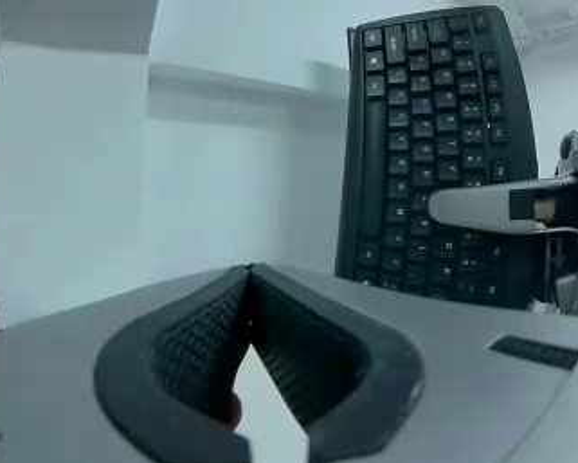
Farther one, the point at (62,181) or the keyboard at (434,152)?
The point at (62,181) is the farther one.
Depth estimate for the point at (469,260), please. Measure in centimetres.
Maybe 20.6 centimetres.
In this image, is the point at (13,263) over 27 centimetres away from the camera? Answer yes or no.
Yes.
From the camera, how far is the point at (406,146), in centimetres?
Roughly 21.6 centimetres.
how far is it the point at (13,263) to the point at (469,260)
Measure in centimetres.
The distance is about 91.1 centimetres.
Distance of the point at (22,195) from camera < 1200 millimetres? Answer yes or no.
Yes.
